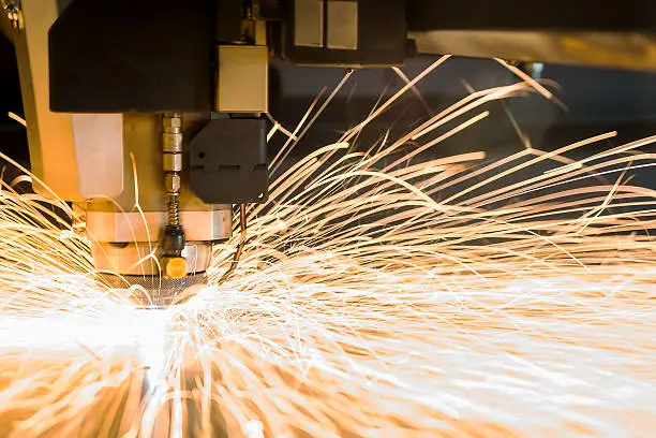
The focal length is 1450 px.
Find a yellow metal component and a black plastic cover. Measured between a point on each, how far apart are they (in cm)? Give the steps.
Yellow metal component: pixel (242, 79), depth ≈ 70.5 cm
Black plastic cover: pixel (229, 162), depth ≈ 73.3 cm
Difference in the image plane ≈ 4.0 cm
Depth difference = 73.3 − 70.5 = 2.8 cm
Straight-line distance = √(difference in the image plane² + depth difference²) = √(4.0² + 2.8²) = 4.9 cm
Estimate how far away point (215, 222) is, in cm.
76.4
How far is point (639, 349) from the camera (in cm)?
88.0
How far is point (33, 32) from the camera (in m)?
0.698
